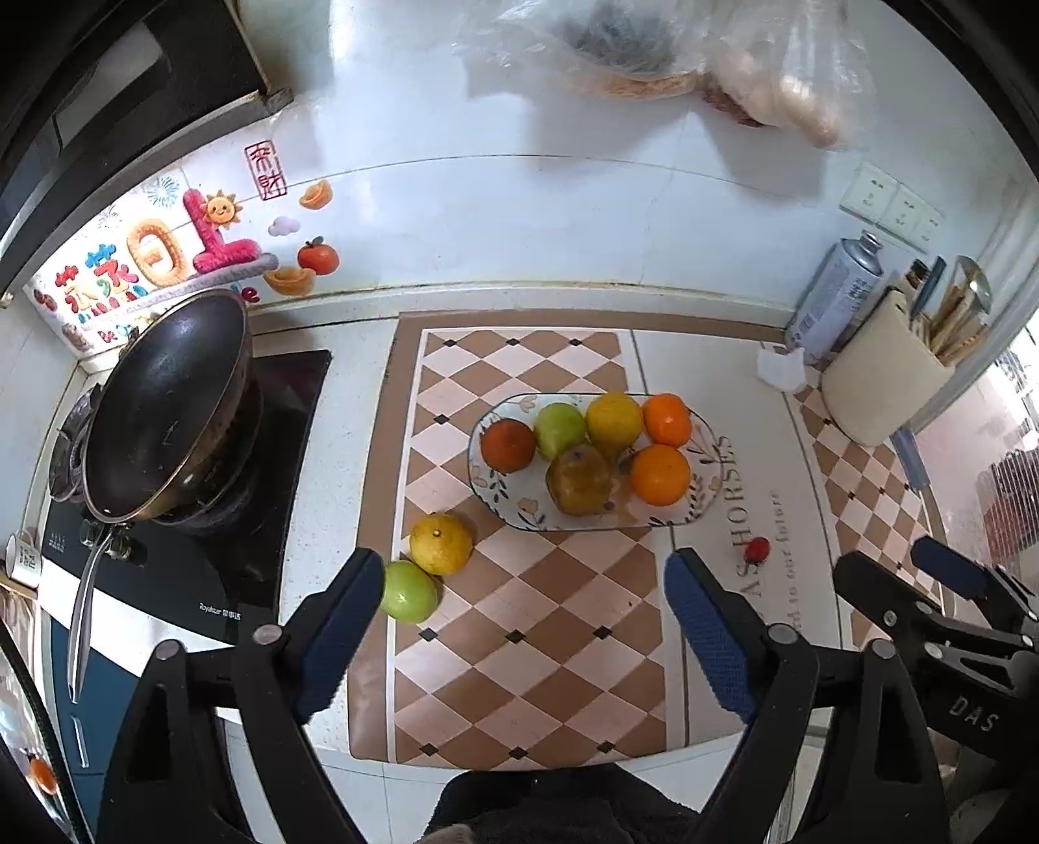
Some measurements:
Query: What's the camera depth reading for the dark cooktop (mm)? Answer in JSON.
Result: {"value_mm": 339}
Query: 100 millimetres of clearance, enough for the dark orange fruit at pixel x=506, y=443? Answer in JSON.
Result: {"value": true}
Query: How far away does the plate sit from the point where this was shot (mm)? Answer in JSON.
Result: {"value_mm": 401}
